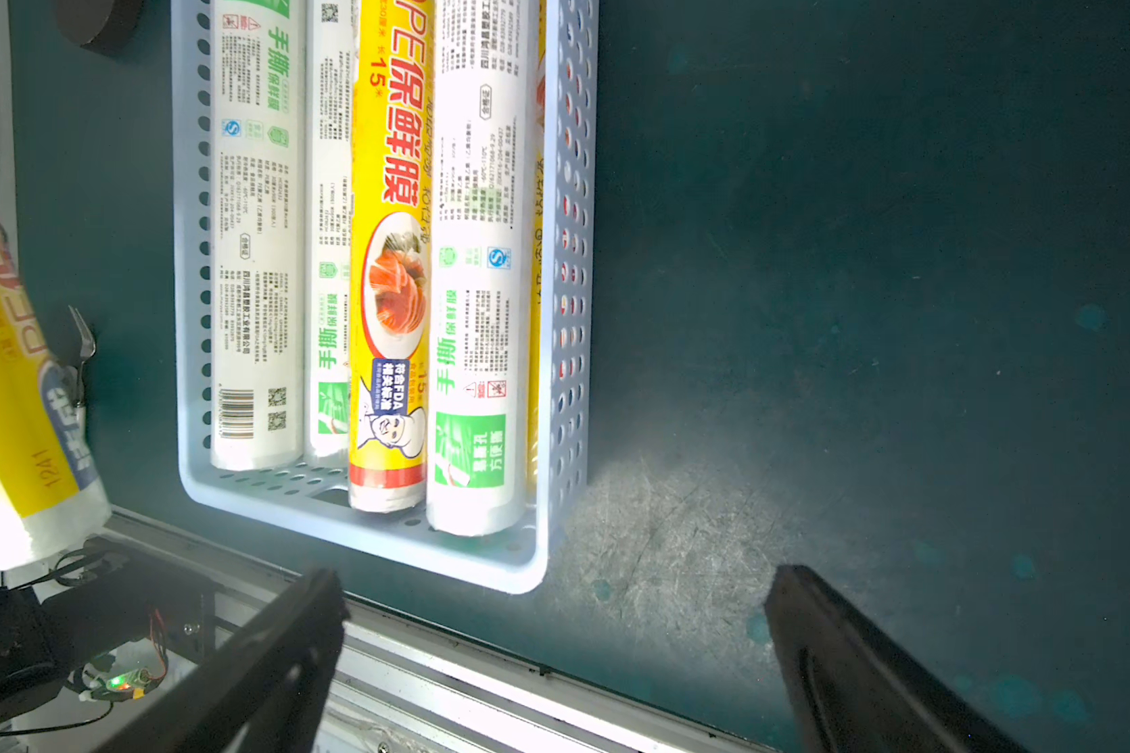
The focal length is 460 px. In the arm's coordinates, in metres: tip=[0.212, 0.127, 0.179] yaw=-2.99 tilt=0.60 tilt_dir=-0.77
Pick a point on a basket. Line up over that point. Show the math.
Basket: pixel (297, 497)
Where the gripper would land: (663, 443)
Offset right in the image ≈ -0.197 m
Offset up in the image ≈ -0.033 m
Image right, in the arm's axes = (cos(yaw), sin(yaw)) = (cos(-2.99), sin(-2.99)) = (-0.989, -0.151)
Image up, in the arm's axes = (-sin(yaw), cos(yaw)) = (0.151, -0.989)
Move = offset right × image right + offset up × image up = -0.197 × (-0.989, -0.151) + (-0.033) × (0.151, -0.989) = (0.190, 0.062) m
Target = tip + move = (0.212, 0.127) + (0.190, 0.062) = (0.402, 0.189) m
Distance to move = √(0.190² + 0.062²) = 0.200 m
Lined up before moving (within 0.02 m)? 0.200 ≥ 0.02, so no
